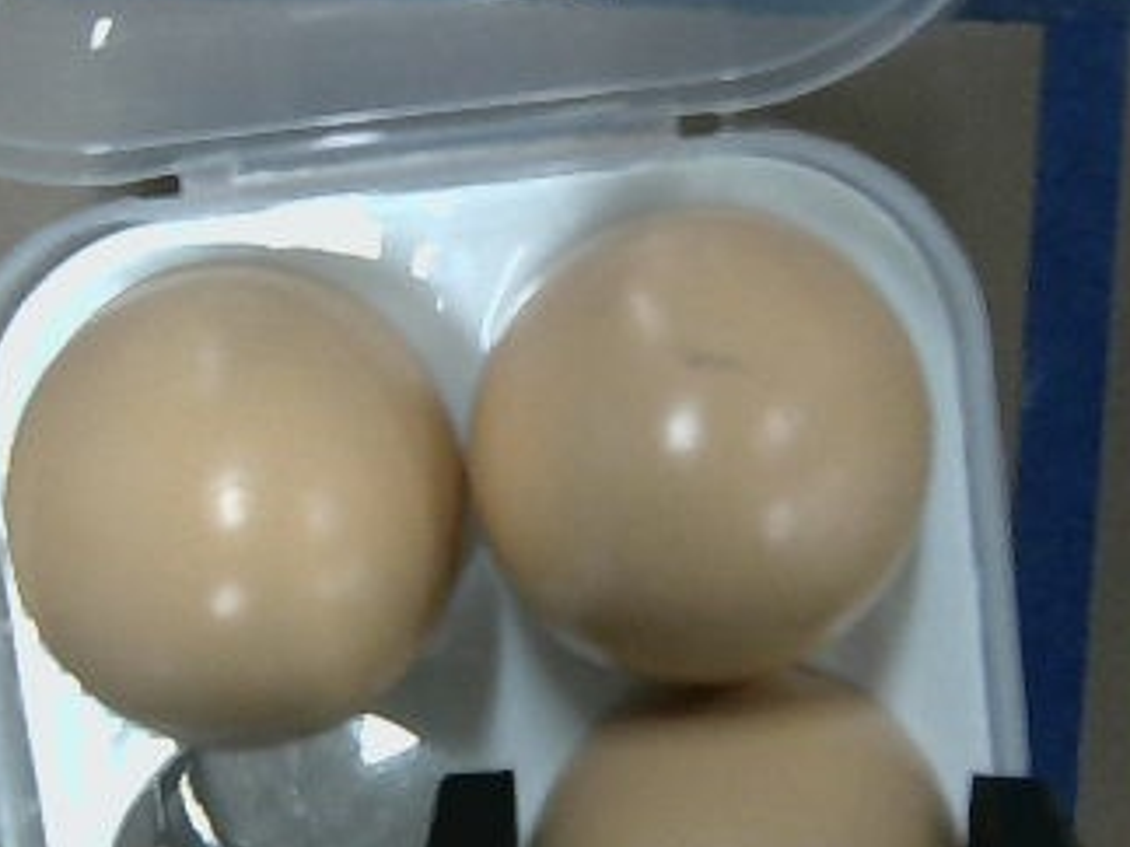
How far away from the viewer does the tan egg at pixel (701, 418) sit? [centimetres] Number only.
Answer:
13.2
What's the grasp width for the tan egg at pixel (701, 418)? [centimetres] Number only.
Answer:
4.1
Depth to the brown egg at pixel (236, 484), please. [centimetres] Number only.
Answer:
13.4
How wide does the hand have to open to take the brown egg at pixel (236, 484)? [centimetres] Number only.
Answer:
3.9
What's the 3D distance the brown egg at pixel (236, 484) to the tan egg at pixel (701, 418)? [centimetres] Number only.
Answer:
3.9
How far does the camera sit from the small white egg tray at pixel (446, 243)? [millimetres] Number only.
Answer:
156
